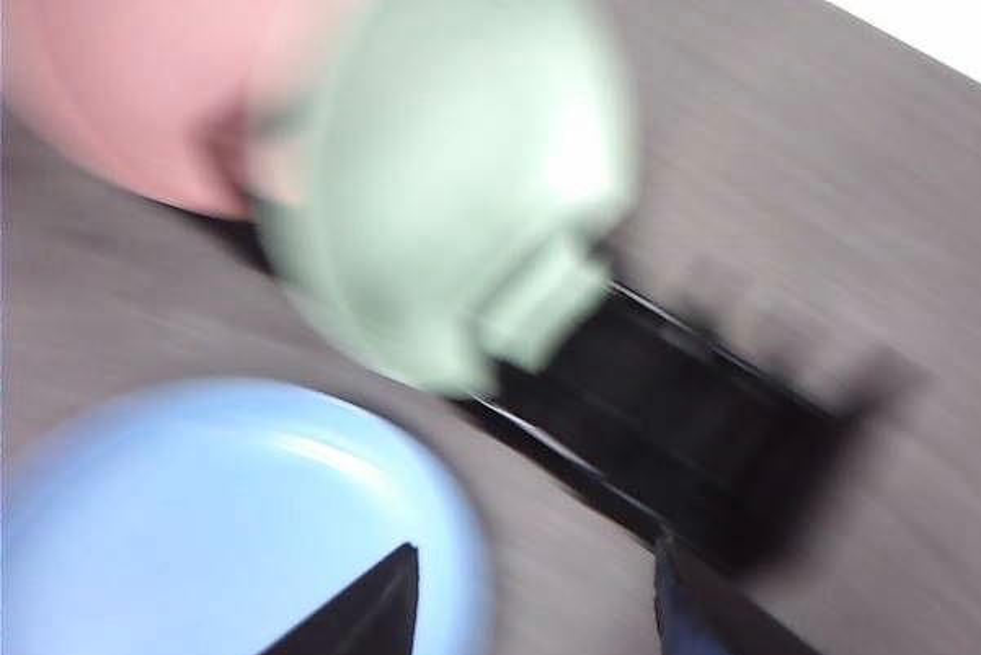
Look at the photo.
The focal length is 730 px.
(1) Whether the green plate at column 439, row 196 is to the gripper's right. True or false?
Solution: false
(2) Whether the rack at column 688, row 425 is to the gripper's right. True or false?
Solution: true
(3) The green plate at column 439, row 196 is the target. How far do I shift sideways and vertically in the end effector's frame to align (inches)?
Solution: It's 1.8in left and 1.2in up in the gripper's frame.
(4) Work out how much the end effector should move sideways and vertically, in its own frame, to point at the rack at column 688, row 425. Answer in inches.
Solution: To center the rack at column 688, row 425 on the tool axis, the gripper moves 3.0in right and 3.0in down.
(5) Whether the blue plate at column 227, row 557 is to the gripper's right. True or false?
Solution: false
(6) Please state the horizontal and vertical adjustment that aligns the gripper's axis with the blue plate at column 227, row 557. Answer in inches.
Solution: In gripper coordinates, pointing the fingers straight at the blue plate at column 227, row 557 calls for a shift of 5.3in left and 4.4in down.
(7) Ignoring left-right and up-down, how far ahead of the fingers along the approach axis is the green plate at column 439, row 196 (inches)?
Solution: Roughly 10.0in ahead of the tips.
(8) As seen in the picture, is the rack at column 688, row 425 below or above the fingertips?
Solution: The rack at column 688, row 425 appears above the fingertips in the picture.
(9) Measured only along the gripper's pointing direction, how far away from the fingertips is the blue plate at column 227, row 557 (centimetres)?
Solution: Approximately 16.8cm.
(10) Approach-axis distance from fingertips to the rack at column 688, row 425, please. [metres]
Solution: Close to 0.228m.
